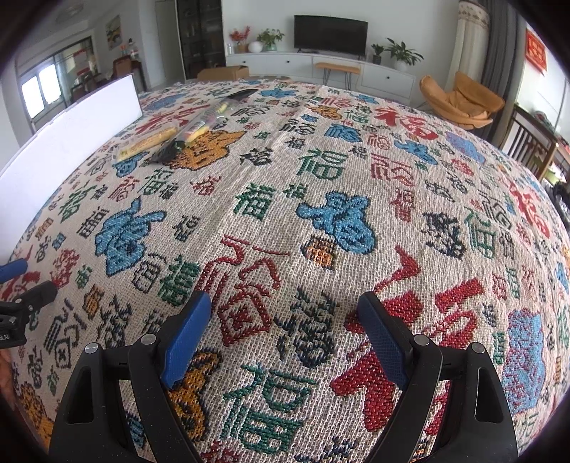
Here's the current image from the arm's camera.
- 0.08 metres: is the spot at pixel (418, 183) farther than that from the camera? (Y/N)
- Y.
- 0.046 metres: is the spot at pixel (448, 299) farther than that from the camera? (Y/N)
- Y.
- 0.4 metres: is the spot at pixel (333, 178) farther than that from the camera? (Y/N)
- N.
